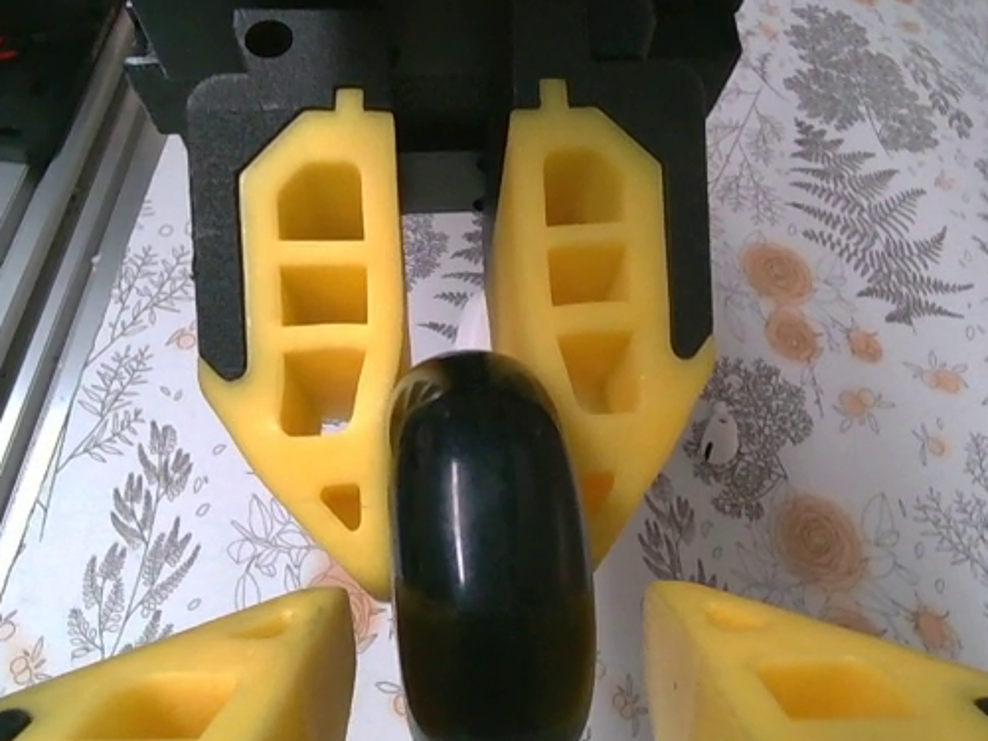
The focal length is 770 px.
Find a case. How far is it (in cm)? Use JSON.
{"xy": [487, 625], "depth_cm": 7.6}
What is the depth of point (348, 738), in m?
0.253
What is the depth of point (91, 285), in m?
0.337
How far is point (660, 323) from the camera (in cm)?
10.0
